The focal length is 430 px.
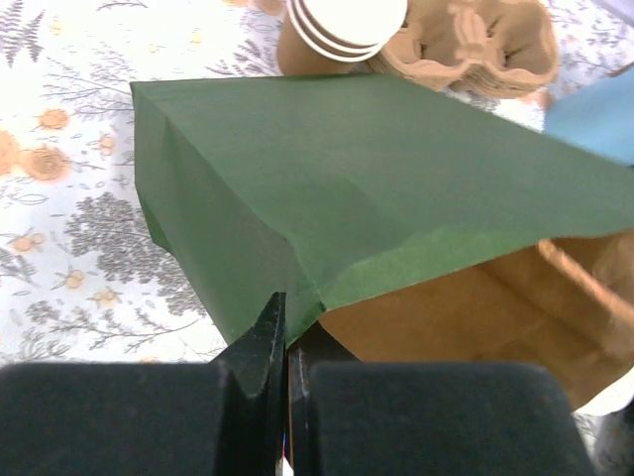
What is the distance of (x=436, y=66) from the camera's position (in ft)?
1.303

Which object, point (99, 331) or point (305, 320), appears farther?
point (99, 331)

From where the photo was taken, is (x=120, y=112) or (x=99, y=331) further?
(x=120, y=112)

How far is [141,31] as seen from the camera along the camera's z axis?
1.242 ft

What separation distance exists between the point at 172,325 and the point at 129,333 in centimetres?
3.5

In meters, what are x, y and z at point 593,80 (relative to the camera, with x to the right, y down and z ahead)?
(0.368, -0.209, 0.581)

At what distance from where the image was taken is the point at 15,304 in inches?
12.49

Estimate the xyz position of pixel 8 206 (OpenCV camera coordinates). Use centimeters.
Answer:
(-24.5, -2.5, 32.4)

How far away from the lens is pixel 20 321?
31.7 cm

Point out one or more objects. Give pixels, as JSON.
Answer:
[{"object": "bag", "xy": [369, 178]}]

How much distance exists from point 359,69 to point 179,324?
0.297m

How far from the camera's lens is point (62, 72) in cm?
35.1

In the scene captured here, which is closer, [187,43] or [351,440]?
[351,440]

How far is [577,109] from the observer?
19.85 inches

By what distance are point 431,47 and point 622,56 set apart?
0.356 meters

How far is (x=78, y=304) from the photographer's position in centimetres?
33.3

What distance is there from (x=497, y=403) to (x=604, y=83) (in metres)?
0.569

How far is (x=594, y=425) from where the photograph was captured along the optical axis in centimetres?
50.5
